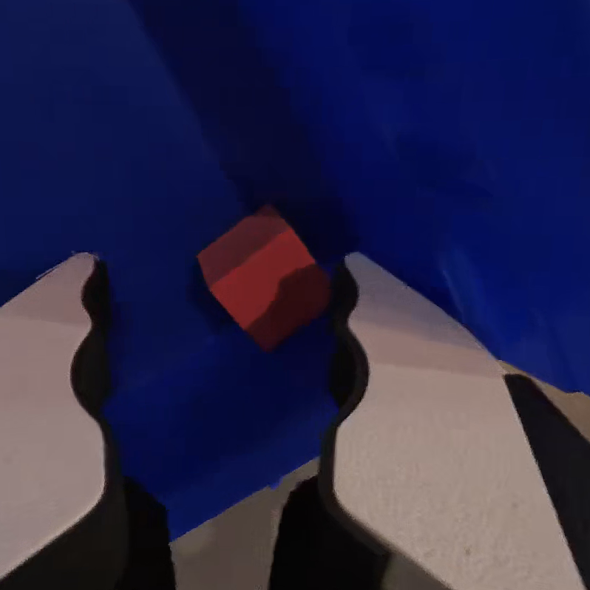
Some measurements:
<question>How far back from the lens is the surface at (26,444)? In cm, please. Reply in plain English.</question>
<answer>The depth of the surface at (26,444) is 7.5 cm.</answer>
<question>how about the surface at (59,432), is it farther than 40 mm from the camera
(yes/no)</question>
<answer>yes</answer>
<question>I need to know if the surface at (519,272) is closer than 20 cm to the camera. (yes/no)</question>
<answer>yes</answer>
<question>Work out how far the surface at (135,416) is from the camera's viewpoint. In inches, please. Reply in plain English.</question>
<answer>The distance between the lens and the surface at (135,416) is 6.7 in.</answer>
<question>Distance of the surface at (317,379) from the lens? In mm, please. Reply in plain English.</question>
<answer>In this image, the depth of the surface at (317,379) is roughly 149 mm.</answer>
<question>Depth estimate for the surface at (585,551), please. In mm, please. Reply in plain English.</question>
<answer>Relative to the camera, the surface at (585,551) sits at a depth of 70 mm.</answer>
